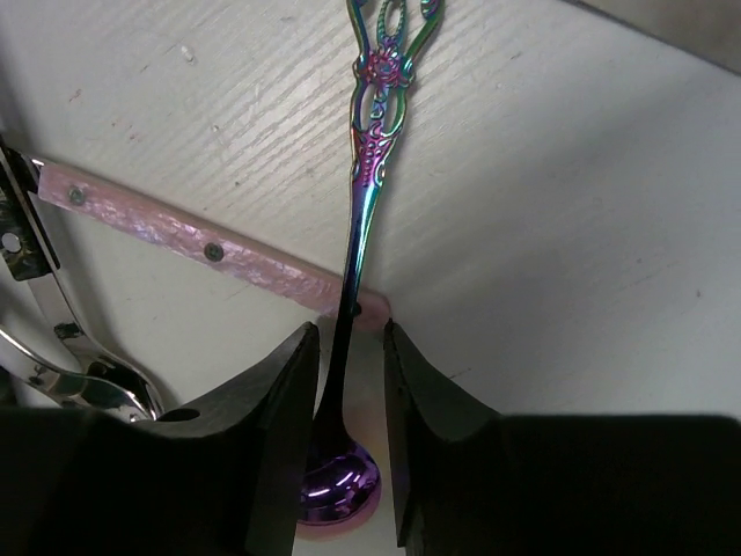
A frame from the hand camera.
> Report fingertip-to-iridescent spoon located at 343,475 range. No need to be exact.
The Euclidean distance from the gripper fingertips to the iridescent spoon located at 343,475 is 5 cm.
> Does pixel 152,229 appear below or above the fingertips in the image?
In the image, pixel 152,229 is above the fingertips.
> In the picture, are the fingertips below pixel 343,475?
No.
